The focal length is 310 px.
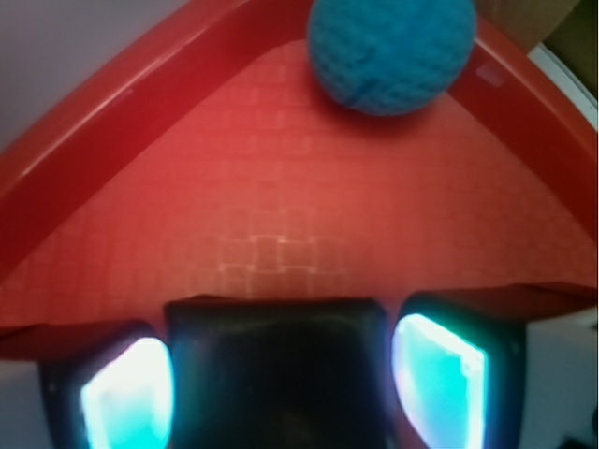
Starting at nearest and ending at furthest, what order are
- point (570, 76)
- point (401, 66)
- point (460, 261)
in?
point (401, 66)
point (460, 261)
point (570, 76)

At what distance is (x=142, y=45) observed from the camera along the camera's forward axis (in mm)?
81

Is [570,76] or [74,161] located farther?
[570,76]

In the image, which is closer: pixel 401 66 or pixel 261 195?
pixel 401 66

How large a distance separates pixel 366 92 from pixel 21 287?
107mm

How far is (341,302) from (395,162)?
5.1 centimetres

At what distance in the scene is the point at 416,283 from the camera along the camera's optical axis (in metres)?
0.085

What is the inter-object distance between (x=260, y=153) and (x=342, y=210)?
29 mm

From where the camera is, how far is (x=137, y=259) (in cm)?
8.4

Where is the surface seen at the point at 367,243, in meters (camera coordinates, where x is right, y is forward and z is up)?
(0.023, 0.087, -0.004)

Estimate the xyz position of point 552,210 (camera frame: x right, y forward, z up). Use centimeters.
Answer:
(8.5, 9.1, 0.6)

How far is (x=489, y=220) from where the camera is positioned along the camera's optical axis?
0.089 meters

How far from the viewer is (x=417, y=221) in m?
0.089

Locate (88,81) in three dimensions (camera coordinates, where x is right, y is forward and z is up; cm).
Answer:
(-5.2, 7.8, 3.9)

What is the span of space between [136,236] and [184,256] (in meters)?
0.015

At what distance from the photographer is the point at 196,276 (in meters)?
0.084

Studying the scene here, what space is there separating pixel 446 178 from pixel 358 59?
46mm

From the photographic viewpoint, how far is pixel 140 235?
85mm

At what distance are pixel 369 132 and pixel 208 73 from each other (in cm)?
5.2

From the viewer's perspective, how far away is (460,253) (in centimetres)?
8.7

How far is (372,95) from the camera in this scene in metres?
0.074

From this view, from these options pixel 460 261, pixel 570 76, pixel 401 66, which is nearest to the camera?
pixel 401 66
